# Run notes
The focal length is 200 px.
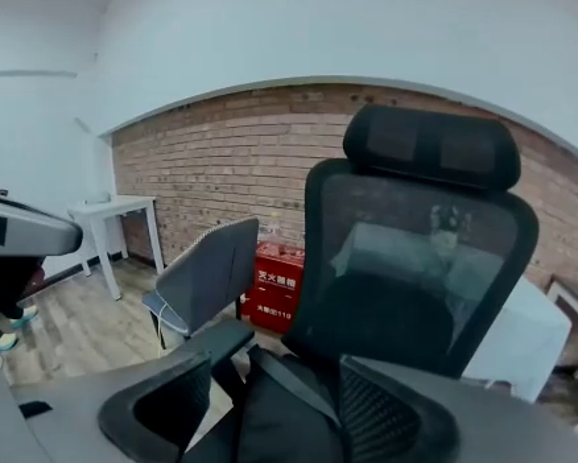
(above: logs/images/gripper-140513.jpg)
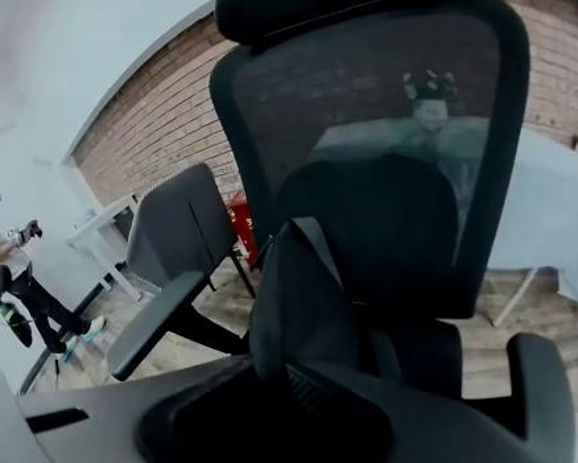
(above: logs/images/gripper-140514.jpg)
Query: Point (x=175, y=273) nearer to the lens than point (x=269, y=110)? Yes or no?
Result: no
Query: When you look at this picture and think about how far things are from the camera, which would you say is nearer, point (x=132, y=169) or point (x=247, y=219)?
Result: point (x=247, y=219)
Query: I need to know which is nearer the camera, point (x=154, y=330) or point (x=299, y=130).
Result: point (x=154, y=330)
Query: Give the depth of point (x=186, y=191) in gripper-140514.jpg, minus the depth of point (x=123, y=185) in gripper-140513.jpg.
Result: -1107 mm
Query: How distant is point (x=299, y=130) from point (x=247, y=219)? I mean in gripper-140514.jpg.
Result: 748 mm
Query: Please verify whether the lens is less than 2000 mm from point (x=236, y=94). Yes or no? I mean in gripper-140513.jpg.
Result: yes
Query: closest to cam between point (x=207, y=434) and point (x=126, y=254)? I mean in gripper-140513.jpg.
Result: point (x=207, y=434)
